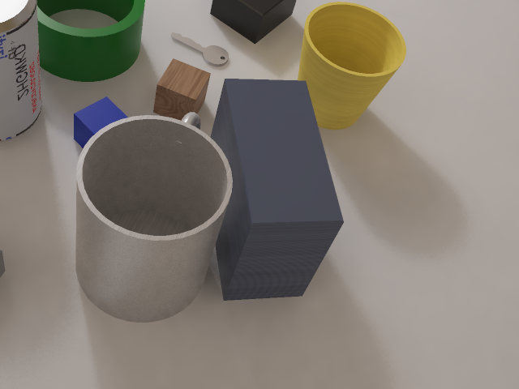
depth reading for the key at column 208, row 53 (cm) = 61
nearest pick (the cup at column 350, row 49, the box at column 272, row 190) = box
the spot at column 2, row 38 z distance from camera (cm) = 44
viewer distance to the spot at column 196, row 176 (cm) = 46
